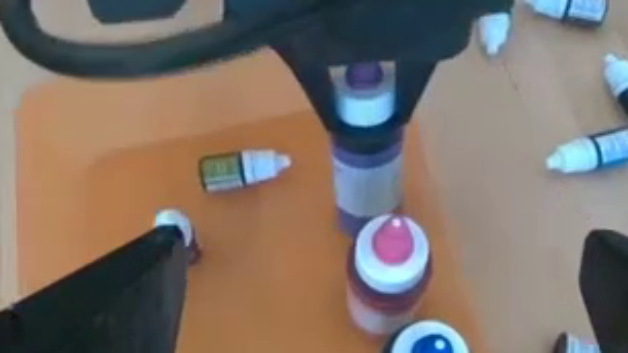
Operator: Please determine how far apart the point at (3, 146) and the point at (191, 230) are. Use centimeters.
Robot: roughly 13.8cm
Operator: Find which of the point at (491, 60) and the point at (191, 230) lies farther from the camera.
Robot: The point at (491, 60), by depth.
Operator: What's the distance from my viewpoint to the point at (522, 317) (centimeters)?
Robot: The depth is 33.3cm.
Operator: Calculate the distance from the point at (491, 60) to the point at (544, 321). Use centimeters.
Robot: About 15.6cm.
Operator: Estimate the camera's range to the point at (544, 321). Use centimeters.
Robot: I'd estimate 33.2cm.
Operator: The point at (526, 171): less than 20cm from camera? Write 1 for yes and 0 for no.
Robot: 0
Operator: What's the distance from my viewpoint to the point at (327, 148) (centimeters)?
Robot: The point at (327, 148) sits about 37.7cm away.
